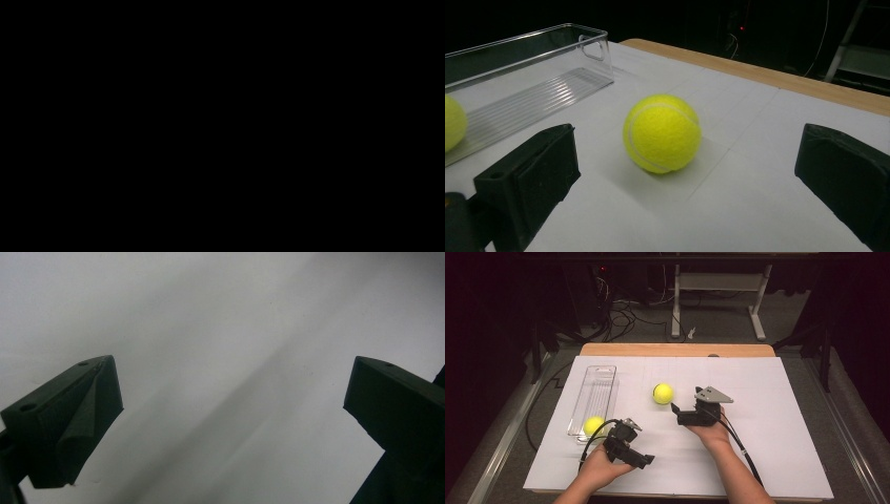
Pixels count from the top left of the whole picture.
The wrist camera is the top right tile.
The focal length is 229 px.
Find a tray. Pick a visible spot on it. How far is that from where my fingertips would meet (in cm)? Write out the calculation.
Where the fingertips would meet: pixel (685, 139), depth ≈ 11.2 cm
Tray: pixel (540, 79), depth ≈ 25.5 cm
Ahead = object depth - fingertip depth = 25.5 - 11.2 = 14.3 cm
Right of the fingertips ≈ -15.1 cm
Down from the fingertips ≈ -5.9 cm
Straight-line distance = √(ahead² + right² + down²) = √(14.3² + (-15.1)² + (-5.9)²) = 21.6 cm
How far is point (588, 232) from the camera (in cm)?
16.1
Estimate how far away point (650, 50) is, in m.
0.484
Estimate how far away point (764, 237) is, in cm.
15.3
